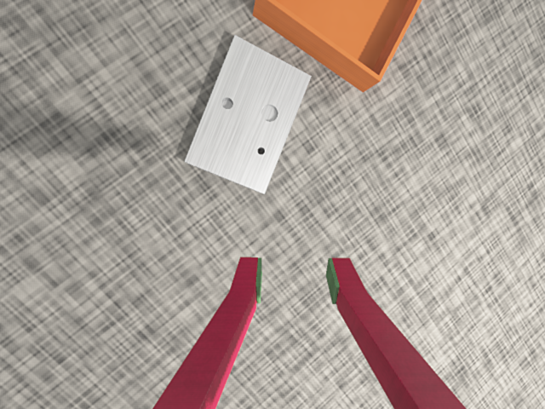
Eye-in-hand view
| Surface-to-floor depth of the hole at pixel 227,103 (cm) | 0.8 cm |
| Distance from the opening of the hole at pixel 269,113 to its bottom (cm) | 0.4 cm |
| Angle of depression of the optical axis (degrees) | 78° |
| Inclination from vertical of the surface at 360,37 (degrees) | 90° |
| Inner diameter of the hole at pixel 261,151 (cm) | 0.7 cm |
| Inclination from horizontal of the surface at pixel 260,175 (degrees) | 0° |
